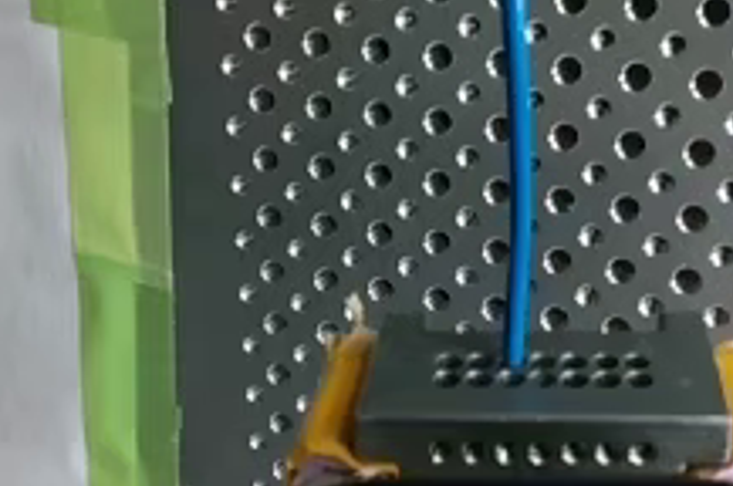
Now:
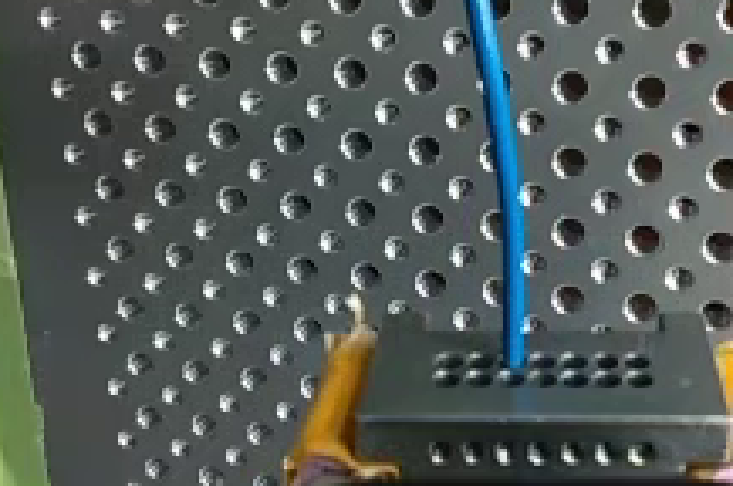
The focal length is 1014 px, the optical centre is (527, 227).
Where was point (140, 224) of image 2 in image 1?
[293, 249]
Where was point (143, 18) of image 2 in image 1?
[316, 71]
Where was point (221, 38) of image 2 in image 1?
[385, 93]
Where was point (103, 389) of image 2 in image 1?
[241, 395]
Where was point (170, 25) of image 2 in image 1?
[340, 78]
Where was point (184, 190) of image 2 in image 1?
[336, 223]
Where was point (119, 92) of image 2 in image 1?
[286, 134]
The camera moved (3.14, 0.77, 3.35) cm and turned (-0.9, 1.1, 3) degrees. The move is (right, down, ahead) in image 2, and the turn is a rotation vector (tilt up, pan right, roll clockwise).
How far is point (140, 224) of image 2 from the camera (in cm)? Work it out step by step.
Same point in image 1: (293, 249)
Lens distortion: small
Corrected for the turn = (293, 249) rotated by (0.9, -1.1, -3) degrees = (274, 246)
Shift in x = 274 − 140 = 134 px
Pixels from centre = 274 − 527 = -253 px
Depth = (focal length × move right − pixels from centre × move ahead) / shift = (1014 × 3.14 − (-253) × 3.35) / 134 = (3183.96 − (-847.55)) / 134 = 4031.51 / 134 = 30.1 cm
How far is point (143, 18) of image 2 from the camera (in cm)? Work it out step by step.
Same point in image 1: (316, 71)
Lens distortion: small
Corrected for the turn = (316, 71) rotated by (0.9, -1.1, -3) degrees = (287, 66)
Shift in x = 287 − 143 = 144 px
Pixels from centre = 287 − 527 = -240 px
Depth = (focal length × move right − pixels from centre × move ahead) / shift = (1014 × 3.14 − (-240) × 3.35) / 144 = (3183.96 − (-804)) / 144 = 3987.96 / 144 = 27.7 cm
